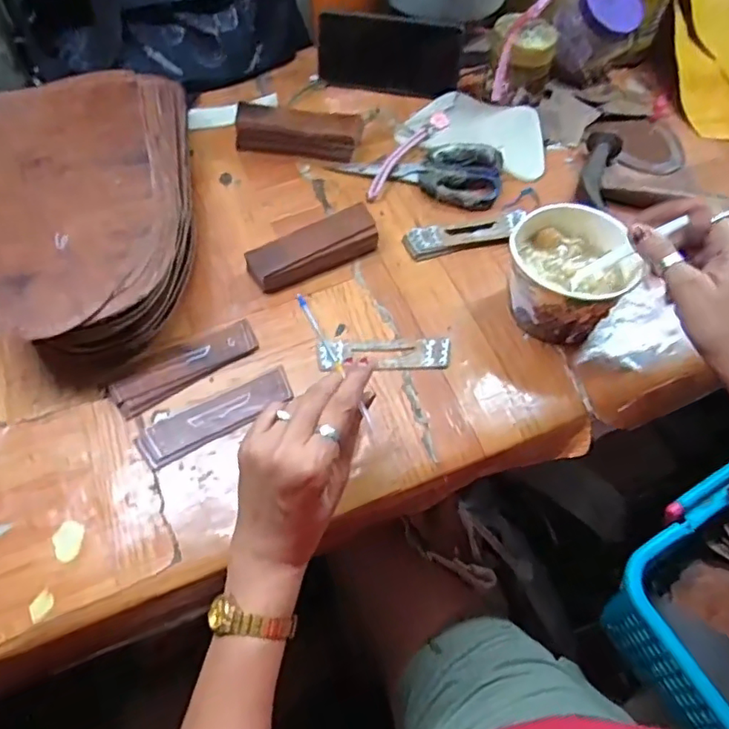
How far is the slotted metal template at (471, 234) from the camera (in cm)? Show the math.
Opposite edges: (402, 242), (525, 215)
Actual size across the view ≈ 11.9 cm
Apparent size = √((525 − 402)² + (242 − 215)²) = 126 px
Focal length ≈ 590 px
Distance = focal length × actual size ÷ apparent size = 590 × 11.9 ÷ 126 = 55.7 cm
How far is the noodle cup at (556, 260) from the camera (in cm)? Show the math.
Opposite edges: (572, 203), (572, 345)
Actual size across the view ≈ 11.7 cm
Apparent size = 345 − 203 = 142 px
Distance = focal length × actual size ÷ apparent size = 590 × 11.7 ÷ 142 = 48.6 cm
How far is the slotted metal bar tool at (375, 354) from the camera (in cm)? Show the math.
Opposite edges: (317, 357), (450, 353)
Actual size across the view ≈ 11.1 cm
Apparent size = √((450 − 317)² + (357 − 353)²) = 133 px
Distance = focal length × actual size ÷ apparent size = 590 × 11.1 ÷ 133 = 49.2 cm
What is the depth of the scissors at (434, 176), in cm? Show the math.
Opposite edges: (329, 168), (502, 168)
Actual size across the view ≈ 17.8 cm
Apparent size = 502 − 329 = 173 px
Distance = focal length × actual size ÷ apparent size = 590 × 17.8 ÷ 173 = 60.7 cm
